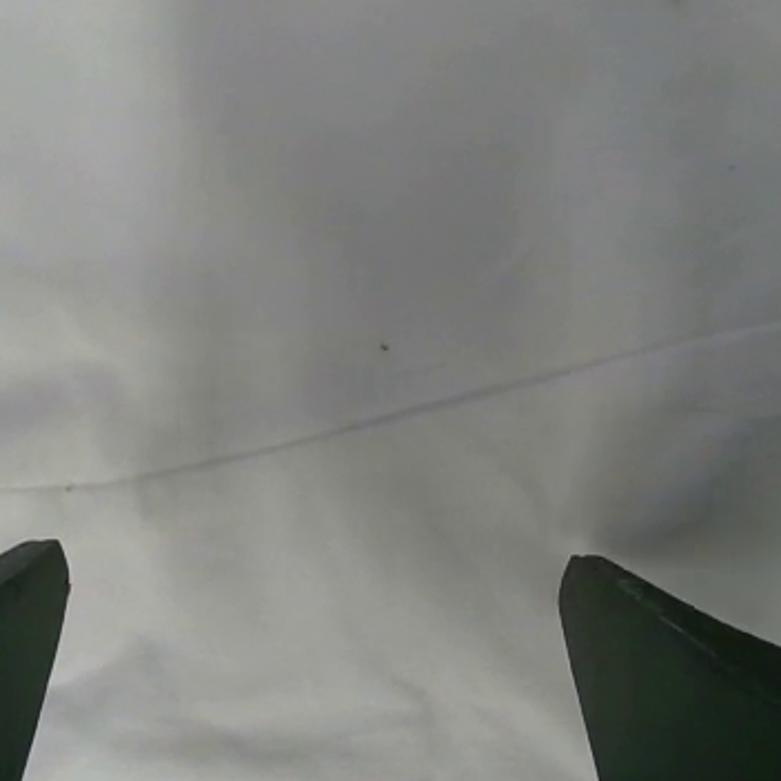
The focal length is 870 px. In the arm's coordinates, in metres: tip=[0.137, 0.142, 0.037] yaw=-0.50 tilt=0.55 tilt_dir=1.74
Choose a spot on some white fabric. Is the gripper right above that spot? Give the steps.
White fabric: at (333, 282)
Spot straight below the gripper: (358, 508)
Offset right in the picture ≈ -0.005 m
Offset up in the picture ≈ 0.044 m
Picture right, in the arm's axes = (cos(yaw), sin(yaw)) = (cos(-0.50), sin(-0.50)) = (0.878, -0.479)
Picture up, in the arm's axes = (-sin(yaw), cos(yaw)) = (0.479, 0.878)
Move = offset right × picture right + offset up × picture up = -0.005 × (0.878, -0.479) + 0.044 × (0.479, 0.878) = (0.017, 0.041) m
Target = tip + move = (0.137, 0.142) + (0.017, 0.041) = (0.154, 0.183) m
Distance to move = √(0.017² + 0.041²) = 0.044 m
Lined up (within 0.02 m)? 0.044 ≥ 0.02, so no
